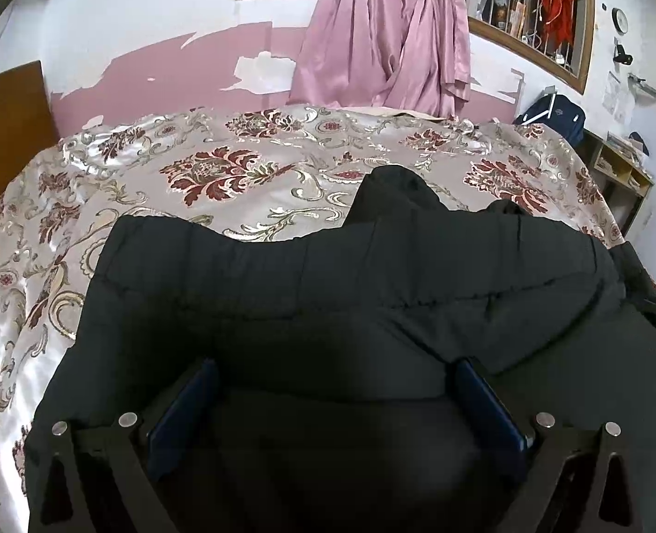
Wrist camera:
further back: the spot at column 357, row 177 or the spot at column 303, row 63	spot at column 303, row 63
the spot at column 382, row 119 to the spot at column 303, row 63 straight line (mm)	378
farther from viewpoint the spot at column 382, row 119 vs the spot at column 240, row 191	spot at column 382, row 119
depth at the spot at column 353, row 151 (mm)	615
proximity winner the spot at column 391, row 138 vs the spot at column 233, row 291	spot at column 233, row 291
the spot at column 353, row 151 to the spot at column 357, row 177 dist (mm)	291
